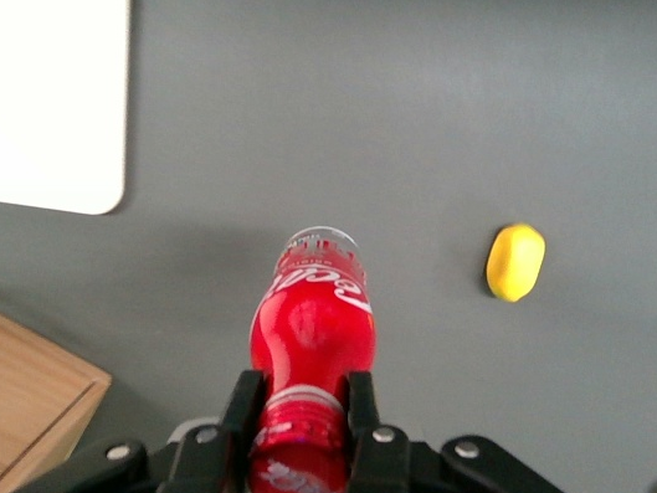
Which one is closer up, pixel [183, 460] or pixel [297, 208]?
pixel [183, 460]
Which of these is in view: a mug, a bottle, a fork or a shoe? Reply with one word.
Bottle
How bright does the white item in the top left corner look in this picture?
Very bright, almost overexposed
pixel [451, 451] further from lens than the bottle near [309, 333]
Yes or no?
no
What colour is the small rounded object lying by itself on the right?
The small rounded object on the right is yellow.
